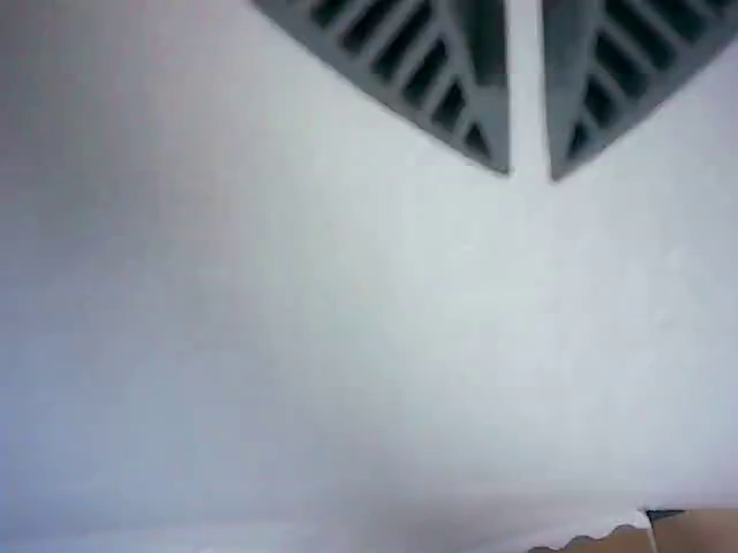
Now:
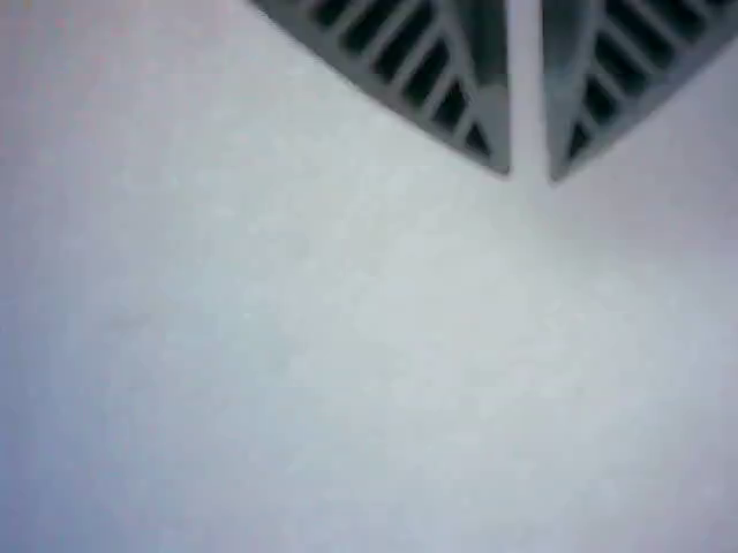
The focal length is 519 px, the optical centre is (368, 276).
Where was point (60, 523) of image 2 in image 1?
out of view
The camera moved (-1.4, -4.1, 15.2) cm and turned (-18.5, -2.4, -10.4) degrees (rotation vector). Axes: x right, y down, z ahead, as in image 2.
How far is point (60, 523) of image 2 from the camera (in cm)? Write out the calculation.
In image 1: out of view, so can't triangulate
Depth by eye ~ 16.6 cm
